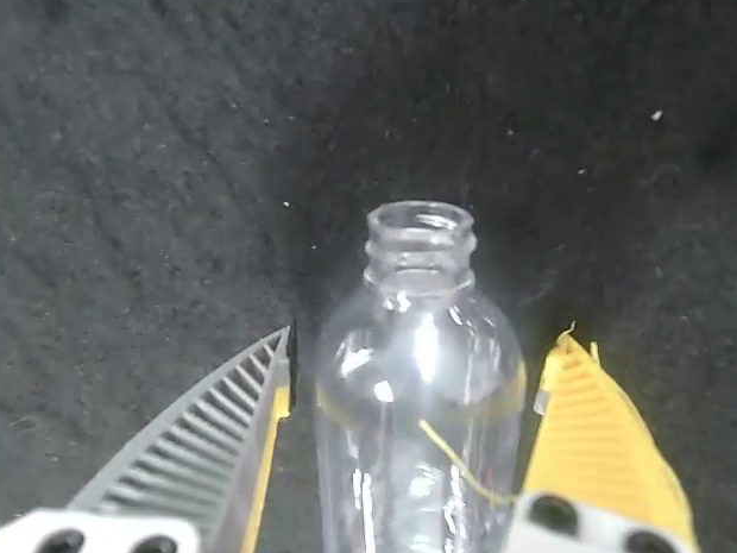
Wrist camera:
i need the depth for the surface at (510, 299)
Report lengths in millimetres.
123 millimetres

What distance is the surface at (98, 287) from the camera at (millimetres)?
145 millimetres

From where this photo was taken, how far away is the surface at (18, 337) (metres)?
0.16 metres

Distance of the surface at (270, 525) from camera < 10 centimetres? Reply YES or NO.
NO

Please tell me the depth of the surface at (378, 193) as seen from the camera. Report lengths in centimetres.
12 centimetres

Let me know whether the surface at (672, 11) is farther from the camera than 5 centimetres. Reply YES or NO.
YES

